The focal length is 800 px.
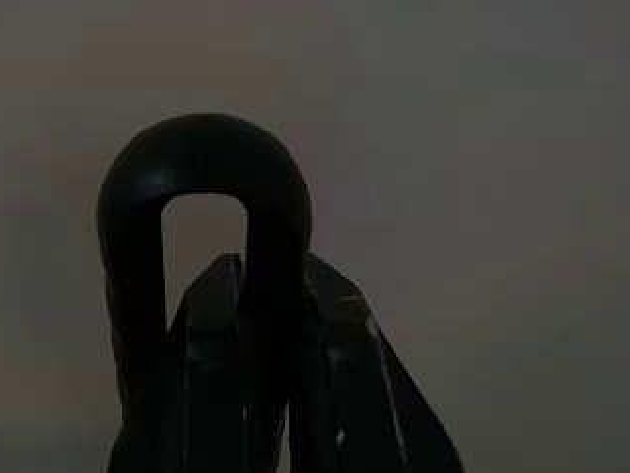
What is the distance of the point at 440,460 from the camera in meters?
0.074

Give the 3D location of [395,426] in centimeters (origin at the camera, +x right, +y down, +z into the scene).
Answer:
(0.7, 1.7, 7.5)

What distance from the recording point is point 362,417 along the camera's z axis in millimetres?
75

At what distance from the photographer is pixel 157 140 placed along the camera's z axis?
0.081 meters

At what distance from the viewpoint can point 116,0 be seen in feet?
0.803

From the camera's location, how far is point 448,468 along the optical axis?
7.4 centimetres

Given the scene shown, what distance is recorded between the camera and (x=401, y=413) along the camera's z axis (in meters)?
0.077

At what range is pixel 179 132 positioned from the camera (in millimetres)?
81

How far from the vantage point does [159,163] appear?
0.080m

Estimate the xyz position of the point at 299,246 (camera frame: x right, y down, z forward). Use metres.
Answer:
(-0.002, 0.001, 0.086)

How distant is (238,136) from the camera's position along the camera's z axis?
0.080m

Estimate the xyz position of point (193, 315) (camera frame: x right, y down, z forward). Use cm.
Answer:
(-1.3, 0.9, 8.7)
